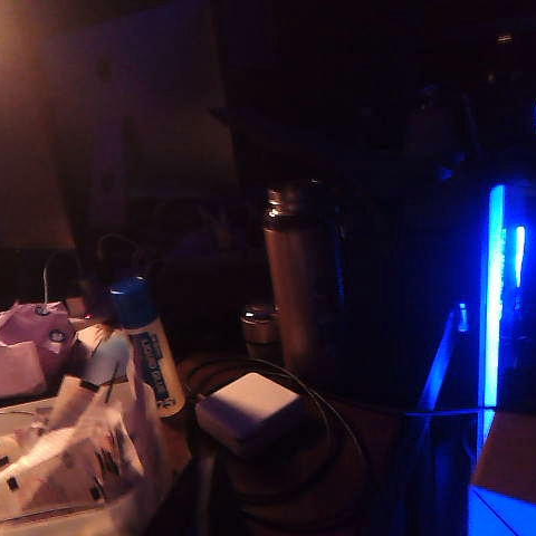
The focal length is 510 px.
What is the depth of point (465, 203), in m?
0.72
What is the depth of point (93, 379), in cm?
62.4
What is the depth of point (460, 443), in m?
1.14
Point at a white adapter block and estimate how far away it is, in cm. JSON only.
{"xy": [249, 410], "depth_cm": 47.2}
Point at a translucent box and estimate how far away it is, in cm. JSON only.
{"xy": [21, 508], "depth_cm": 33.2}
